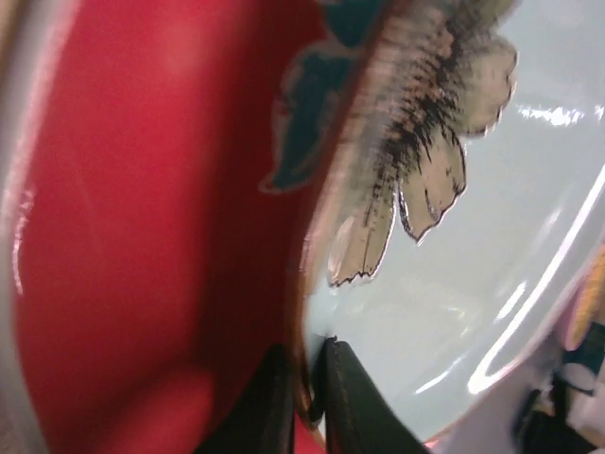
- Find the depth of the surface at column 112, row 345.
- 77mm.
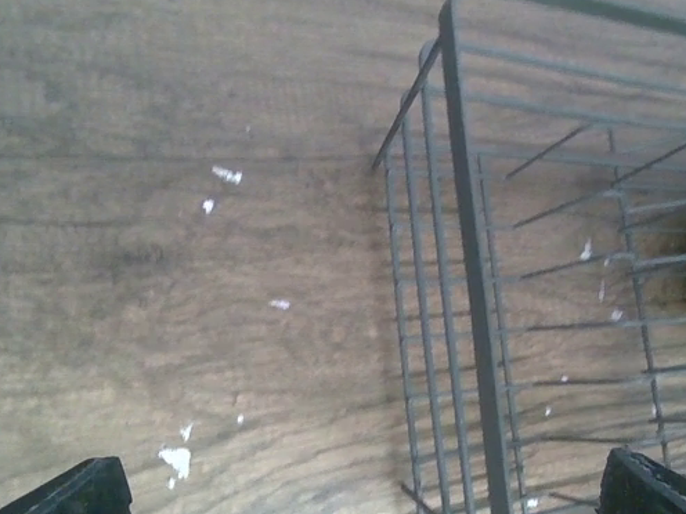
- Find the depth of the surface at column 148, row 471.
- 236mm.
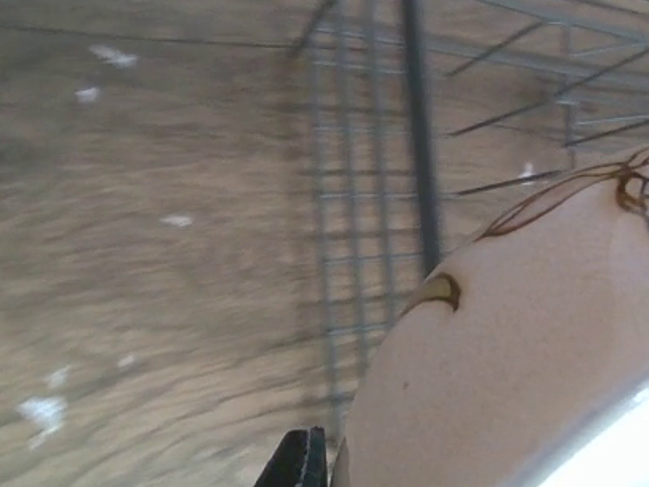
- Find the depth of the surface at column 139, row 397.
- 245mm.
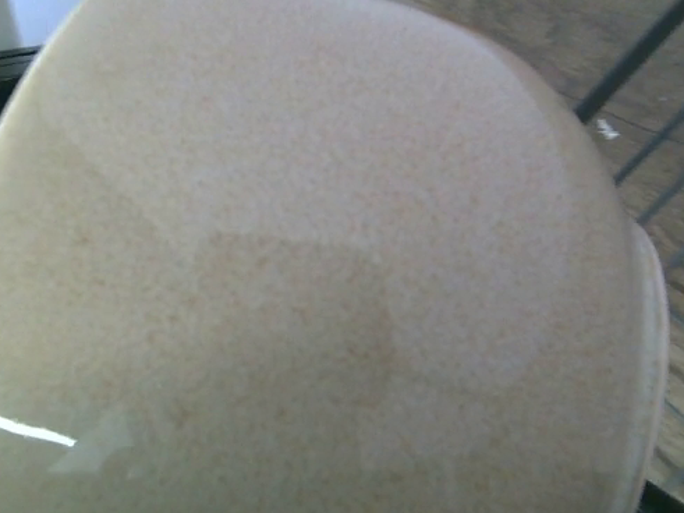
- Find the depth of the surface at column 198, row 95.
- 61mm.
